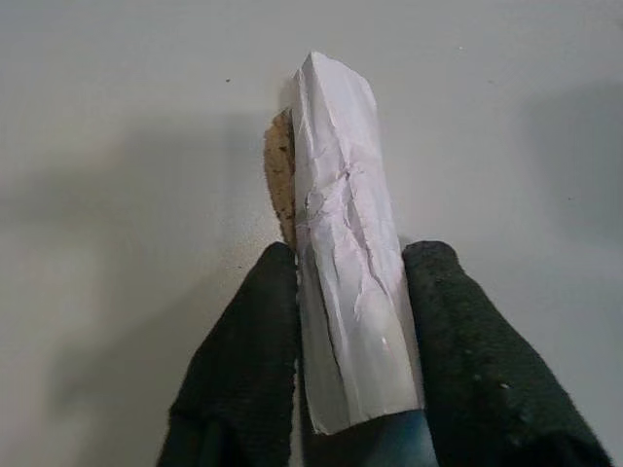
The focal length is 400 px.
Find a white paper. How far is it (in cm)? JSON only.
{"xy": [360, 347], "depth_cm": 7.2}
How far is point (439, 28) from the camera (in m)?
0.14
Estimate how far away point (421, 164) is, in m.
0.12
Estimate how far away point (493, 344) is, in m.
0.06
